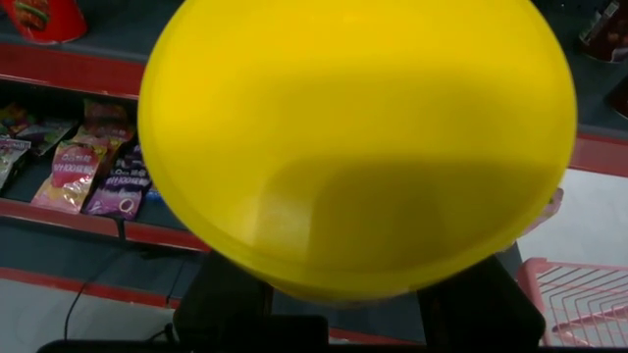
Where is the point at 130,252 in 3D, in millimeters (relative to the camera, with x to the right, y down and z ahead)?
(-585, 241, 1027)

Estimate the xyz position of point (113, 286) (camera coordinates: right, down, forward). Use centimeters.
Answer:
(-60.6, 33.4, 97.5)

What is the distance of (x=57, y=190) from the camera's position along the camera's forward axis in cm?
71.1

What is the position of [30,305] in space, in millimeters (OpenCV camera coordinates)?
(-891, 406, 1017)

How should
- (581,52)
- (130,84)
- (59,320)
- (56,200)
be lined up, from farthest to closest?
(59,320)
(56,200)
(581,52)
(130,84)

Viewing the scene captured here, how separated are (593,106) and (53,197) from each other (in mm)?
971

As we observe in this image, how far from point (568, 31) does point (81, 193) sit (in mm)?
964

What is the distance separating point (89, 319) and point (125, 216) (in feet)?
1.814

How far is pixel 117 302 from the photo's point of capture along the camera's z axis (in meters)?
1.017

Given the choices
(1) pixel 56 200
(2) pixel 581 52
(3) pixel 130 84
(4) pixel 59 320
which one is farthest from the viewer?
(4) pixel 59 320

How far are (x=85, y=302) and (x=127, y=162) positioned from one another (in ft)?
1.859

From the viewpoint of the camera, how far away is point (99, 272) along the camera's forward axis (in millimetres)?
994

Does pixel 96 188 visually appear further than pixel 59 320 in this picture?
No

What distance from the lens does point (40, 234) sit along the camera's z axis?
1041 millimetres

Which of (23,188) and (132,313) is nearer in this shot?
(23,188)

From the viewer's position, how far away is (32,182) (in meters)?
0.732

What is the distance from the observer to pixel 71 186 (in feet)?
2.347

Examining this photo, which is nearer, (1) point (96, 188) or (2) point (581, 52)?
(2) point (581, 52)

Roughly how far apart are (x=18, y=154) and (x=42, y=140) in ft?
0.185

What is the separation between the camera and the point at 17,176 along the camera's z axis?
73.8cm

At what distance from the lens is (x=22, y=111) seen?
2.739 ft

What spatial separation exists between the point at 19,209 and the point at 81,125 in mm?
243

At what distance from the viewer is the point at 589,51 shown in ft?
1.476
